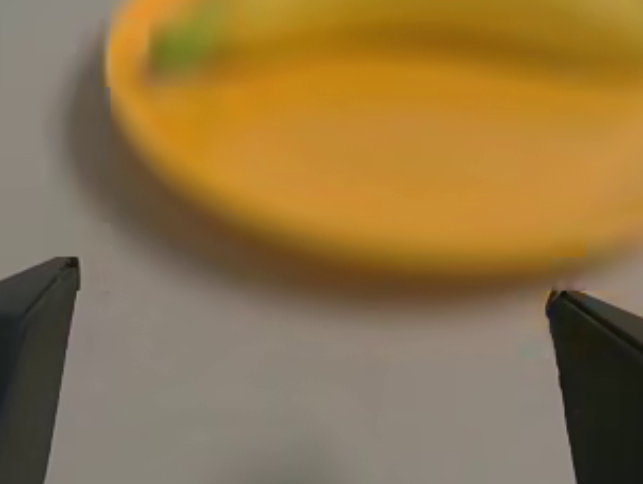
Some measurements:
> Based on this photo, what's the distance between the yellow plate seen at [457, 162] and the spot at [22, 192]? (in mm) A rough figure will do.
126 mm
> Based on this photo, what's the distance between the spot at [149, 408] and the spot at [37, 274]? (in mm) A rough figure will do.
84 mm
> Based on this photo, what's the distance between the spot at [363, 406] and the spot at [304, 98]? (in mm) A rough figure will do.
114 mm
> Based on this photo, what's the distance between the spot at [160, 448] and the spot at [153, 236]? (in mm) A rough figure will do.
66 mm
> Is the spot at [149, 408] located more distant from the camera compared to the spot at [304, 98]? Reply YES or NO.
NO
